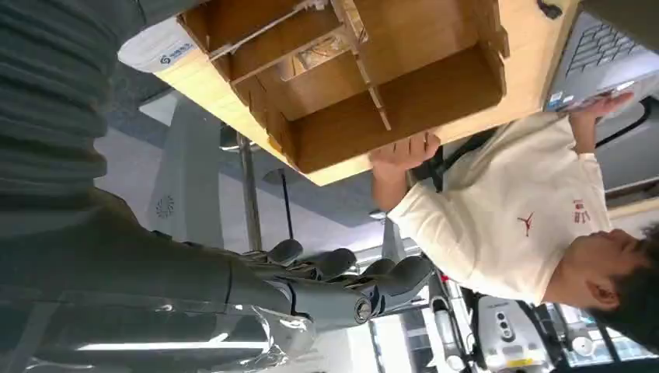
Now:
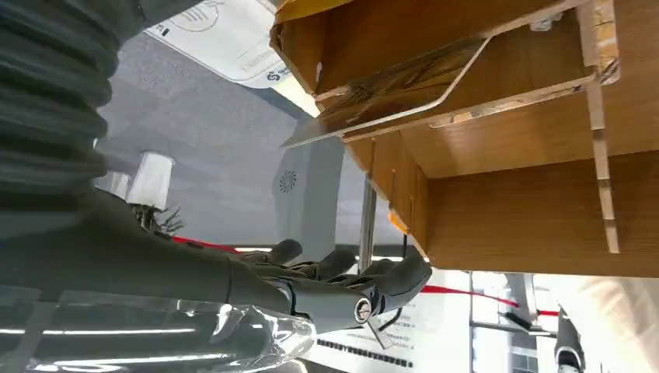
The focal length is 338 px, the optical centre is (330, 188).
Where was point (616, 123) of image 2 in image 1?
[376, 64]
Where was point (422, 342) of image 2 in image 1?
[330, 348]
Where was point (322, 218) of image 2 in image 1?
[209, 235]
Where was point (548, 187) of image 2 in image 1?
[356, 108]
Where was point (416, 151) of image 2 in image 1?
[278, 101]
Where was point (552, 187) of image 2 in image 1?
[358, 108]
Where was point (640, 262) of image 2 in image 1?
[400, 131]
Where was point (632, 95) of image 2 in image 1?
[377, 47]
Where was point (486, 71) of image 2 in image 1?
[301, 30]
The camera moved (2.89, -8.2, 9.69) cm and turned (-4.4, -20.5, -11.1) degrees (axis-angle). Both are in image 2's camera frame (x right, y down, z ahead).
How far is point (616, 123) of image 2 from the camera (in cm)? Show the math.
Match in image 1: (376, 64)
Lens distortion: small
Without the rotation = (376, 64) rotated by (4.4, 20.5, 11.1) degrees = (547, 40)
Disparity in y = 40 - 123 = -83 px
Pixels from centre = 40 - 188 = -148 px
Depth = (focal length · move down - pixels from centre · move ahead) / disparity = (338 · (-8.2) - (-148) · 9.69) / (-83) = (-2771.6 - (-1434.12)) / (-83) = -1337.48 / (-83) = 16.1 cm
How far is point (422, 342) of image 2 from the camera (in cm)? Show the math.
Match in image 1: (330, 348)
Lens distortion: small
Without the rotation = (330, 348) rotated by (4.4, 20.5, 11.1) degrees = (423, 333)
Disparity in y = 333 - 342 = -9 px, too small to triangulate
Depth by eye ≈ 475.9 cm
